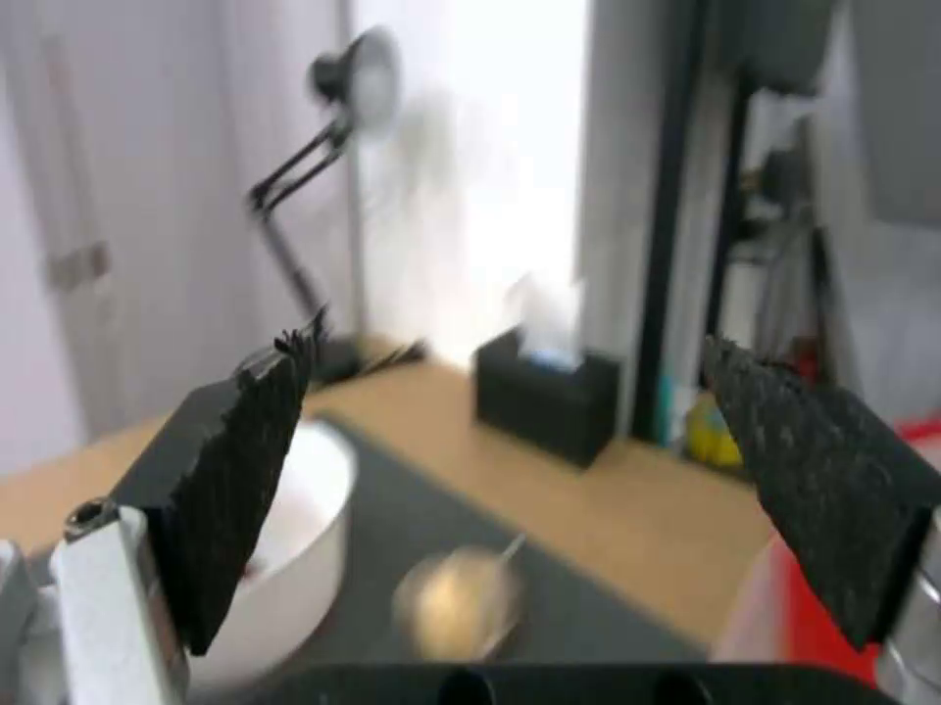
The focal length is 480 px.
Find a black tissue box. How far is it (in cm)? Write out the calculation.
Pixel: (557, 409)
Endpoints: (475, 376), (615, 419)
Size in pixels = sqrt((615 - 475)^2 + (419 - 376)^2) = 146 px
Actual size: about 22.0 cm
Distance from the camera = focal length * actual size / size in pixels = 480 * 22.0 / 146 = 72.3 cm
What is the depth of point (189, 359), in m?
1.142
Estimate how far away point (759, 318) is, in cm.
167.9
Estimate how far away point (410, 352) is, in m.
0.979
